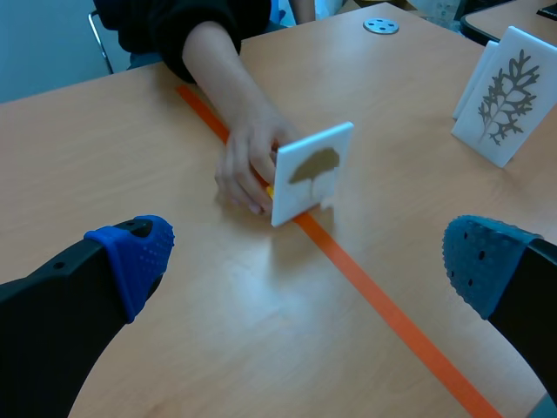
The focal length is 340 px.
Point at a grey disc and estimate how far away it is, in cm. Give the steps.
Position in the image: (384, 26)
Opposite edges: (364, 26), (398, 26)
Size in pixels = 398 - 364 = 34 px
True size ≈ 7.6 cm
Depth = focal length × true size / size in pixels = 340 × 7.6 / 34 = 76.0 cm
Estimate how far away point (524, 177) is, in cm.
45.4
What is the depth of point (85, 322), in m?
0.078
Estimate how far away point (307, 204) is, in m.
0.378
